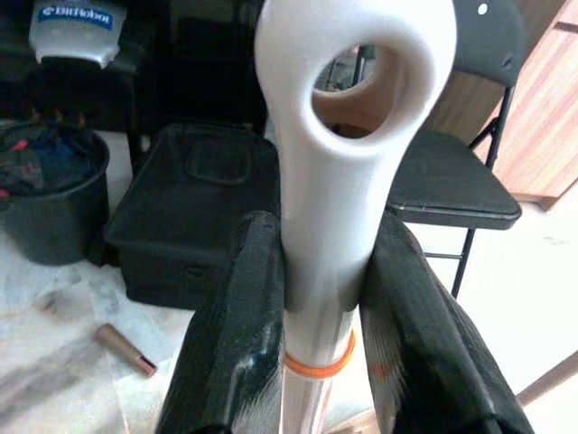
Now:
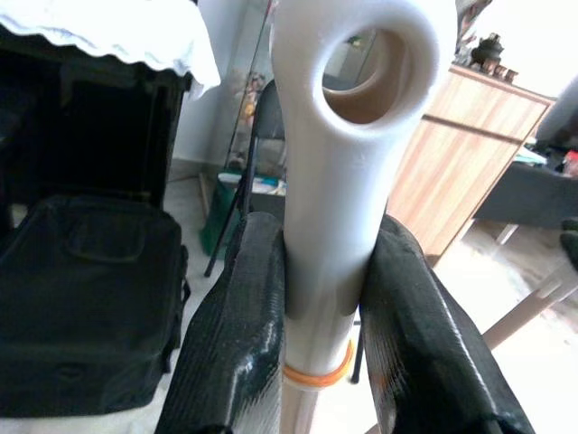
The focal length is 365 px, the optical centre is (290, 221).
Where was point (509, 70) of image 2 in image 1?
out of view
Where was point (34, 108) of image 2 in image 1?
[154, 40]
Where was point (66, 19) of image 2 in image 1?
out of view
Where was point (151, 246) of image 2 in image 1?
[256, 170]
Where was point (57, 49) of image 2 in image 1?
out of view
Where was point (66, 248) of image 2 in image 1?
[185, 169]
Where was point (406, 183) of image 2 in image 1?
[527, 111]
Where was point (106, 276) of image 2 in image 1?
[219, 195]
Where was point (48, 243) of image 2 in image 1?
[171, 165]
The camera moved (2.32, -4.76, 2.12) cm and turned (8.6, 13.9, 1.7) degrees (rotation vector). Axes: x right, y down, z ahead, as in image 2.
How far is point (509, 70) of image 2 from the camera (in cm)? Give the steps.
Same point in image 1: out of view, so can't triangulate
Estimated depth ≈ 116.4 cm
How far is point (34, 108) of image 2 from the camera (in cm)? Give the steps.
Same point in image 1: (154, 40)
Lens distortion: small
Corrected for the turn = (154, 40) rotated by (-8.6, -13.9, -1.7) degrees = (49, 91)
Shift in y = 91 - 108 = -17 px
Pixels from centre = 91 - 221 = -130 px
Depth = (focal length × move down - pixels from centre × move ahead) / shift = (365 × (-4.76) - (-130) × 2.12) / (-17) = (-1737.4 - (-275.6)) / (-17) = -1461.8 / (-17) = 86.0 cm
